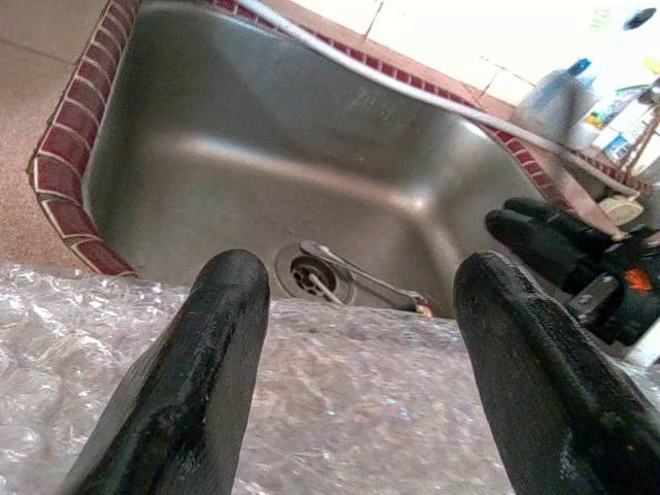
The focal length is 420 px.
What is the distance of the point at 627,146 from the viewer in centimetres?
63.6

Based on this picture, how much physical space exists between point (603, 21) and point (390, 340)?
1.524ft

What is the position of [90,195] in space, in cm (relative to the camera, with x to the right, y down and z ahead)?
(-10.3, -2.1, 17.1)

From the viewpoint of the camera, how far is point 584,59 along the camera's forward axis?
447mm

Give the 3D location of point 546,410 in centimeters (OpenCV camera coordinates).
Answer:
(3.3, 2.6, 6.5)

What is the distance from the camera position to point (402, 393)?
0.12 metres

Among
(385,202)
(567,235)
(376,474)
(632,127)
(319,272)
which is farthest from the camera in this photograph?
(632,127)

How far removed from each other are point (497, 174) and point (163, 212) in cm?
35.9

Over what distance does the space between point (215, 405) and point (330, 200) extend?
43.4cm

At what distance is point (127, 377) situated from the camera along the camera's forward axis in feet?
0.21

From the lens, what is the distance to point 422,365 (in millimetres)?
132

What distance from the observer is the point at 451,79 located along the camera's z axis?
515mm

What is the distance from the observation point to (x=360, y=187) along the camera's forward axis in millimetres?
517

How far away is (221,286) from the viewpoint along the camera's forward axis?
82 millimetres

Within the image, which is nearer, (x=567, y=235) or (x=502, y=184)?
(x=567, y=235)

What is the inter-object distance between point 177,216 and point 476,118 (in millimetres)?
339

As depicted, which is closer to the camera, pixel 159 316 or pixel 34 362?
pixel 34 362

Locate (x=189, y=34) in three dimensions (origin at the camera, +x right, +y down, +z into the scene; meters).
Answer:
(-0.122, -0.178, 0.343)

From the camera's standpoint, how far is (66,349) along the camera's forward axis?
3.92 inches

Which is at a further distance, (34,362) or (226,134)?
(226,134)

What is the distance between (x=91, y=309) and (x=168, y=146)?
0.32 m

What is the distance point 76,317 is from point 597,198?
2.372 feet

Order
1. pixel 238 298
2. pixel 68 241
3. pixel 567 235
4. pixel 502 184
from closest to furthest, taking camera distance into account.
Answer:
pixel 238 298, pixel 68 241, pixel 567 235, pixel 502 184
